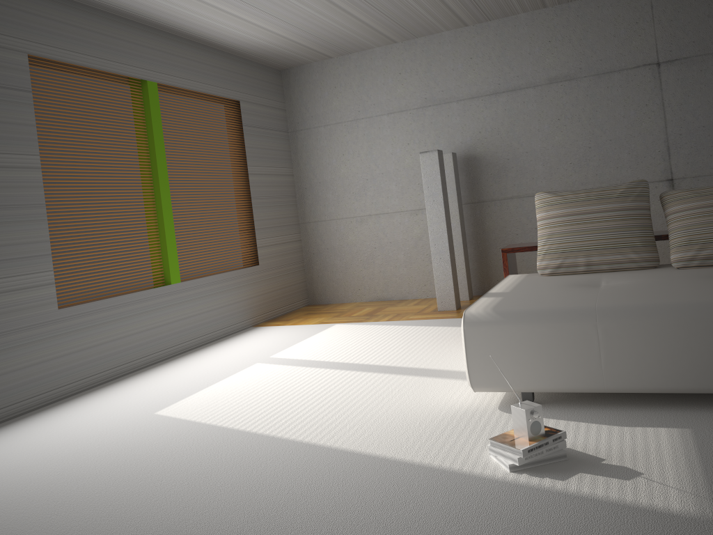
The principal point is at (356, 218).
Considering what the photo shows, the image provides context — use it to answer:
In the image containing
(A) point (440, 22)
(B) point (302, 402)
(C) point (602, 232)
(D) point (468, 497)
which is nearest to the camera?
(D) point (468, 497)

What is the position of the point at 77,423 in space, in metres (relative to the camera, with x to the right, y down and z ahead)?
(-1.77, 1.30, 3.90)

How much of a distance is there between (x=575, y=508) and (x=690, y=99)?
543cm

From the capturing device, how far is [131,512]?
2527 millimetres

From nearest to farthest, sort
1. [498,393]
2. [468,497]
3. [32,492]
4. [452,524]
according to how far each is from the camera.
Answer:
[452,524] → [468,497] → [32,492] → [498,393]

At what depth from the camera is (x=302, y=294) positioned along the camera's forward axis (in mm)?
8056

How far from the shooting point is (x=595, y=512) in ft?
6.88

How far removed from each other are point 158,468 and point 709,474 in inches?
93.8

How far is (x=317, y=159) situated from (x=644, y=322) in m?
5.57

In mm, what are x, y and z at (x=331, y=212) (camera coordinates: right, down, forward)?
(-321, -70, 7985)

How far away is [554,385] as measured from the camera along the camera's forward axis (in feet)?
10.2

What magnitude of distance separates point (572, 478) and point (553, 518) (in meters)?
0.32

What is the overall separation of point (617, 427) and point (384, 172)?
5.16 m

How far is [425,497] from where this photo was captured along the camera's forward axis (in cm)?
236

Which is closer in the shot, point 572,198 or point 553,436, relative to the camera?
point 553,436

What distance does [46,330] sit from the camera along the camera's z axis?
14.8 ft

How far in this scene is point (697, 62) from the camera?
6269mm

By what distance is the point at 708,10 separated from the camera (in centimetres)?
621

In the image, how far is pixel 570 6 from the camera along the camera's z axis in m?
6.72

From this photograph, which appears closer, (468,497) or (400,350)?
(468,497)

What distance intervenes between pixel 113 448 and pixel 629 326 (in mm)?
2761

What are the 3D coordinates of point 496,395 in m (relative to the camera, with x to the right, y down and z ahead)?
(0.79, 1.00, 3.48)

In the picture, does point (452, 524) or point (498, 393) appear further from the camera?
point (498, 393)
